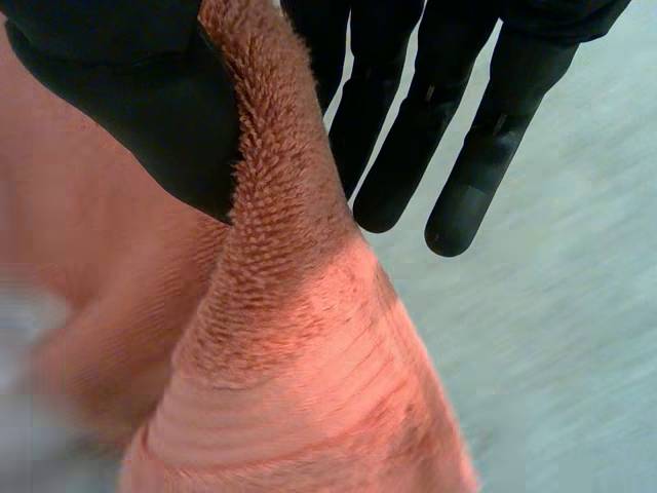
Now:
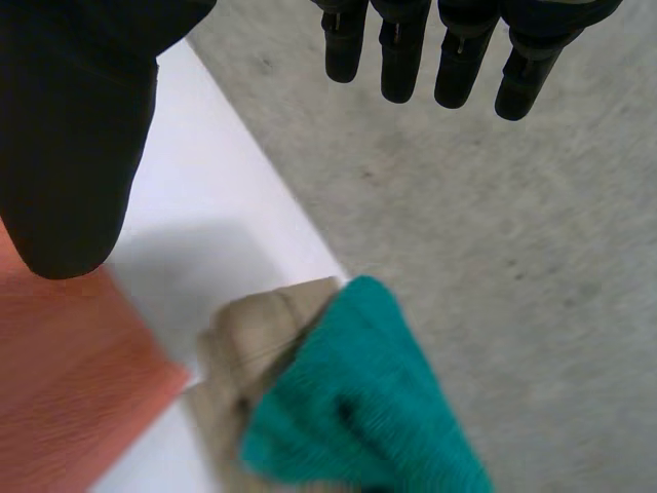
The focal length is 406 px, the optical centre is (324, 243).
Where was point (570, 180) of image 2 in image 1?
[454, 336]
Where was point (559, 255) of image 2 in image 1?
[456, 406]
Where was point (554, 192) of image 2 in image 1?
[443, 347]
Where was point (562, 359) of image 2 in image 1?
out of view
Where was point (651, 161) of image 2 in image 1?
[516, 317]
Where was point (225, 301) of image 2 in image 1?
out of view
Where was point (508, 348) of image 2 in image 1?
out of view
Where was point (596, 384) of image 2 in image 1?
out of view
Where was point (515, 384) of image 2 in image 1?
out of view
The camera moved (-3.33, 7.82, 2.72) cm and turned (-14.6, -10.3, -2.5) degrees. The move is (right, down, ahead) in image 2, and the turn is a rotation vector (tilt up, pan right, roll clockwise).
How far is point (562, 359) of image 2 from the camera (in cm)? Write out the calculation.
In image 1: out of view, so can't triangulate
Depth ≈ 57.2 cm
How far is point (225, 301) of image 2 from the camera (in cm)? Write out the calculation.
In image 1: out of view, so can't triangulate
Depth ≈ 32.5 cm
